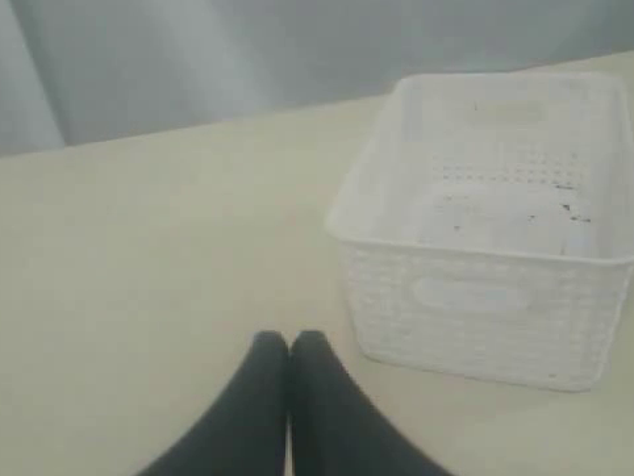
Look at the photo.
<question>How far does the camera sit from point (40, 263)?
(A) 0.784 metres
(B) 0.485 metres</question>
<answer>(B) 0.485 metres</answer>
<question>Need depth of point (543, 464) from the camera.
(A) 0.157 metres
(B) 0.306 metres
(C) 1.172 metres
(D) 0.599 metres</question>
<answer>(B) 0.306 metres</answer>
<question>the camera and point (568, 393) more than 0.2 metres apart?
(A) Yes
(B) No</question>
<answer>(A) Yes</answer>
